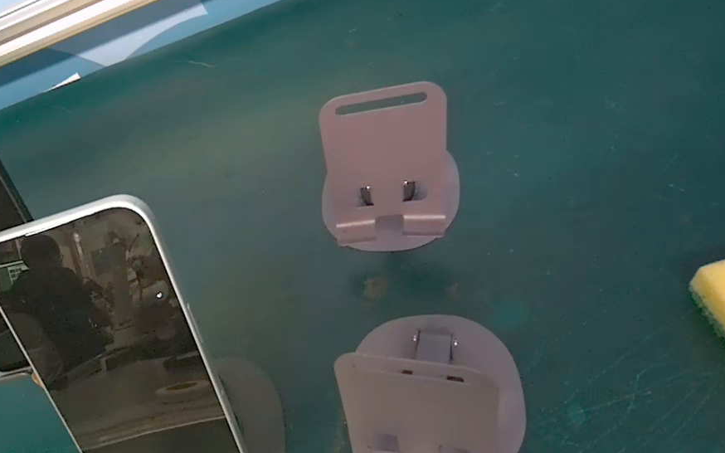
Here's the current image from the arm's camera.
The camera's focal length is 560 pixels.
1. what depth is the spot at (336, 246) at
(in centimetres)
35.8
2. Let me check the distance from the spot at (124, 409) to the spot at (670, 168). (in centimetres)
30.7
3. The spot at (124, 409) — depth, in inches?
8.4
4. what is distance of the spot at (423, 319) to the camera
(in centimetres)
32.6
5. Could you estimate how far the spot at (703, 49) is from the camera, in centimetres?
39.7
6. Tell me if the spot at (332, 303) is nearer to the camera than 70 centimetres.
yes
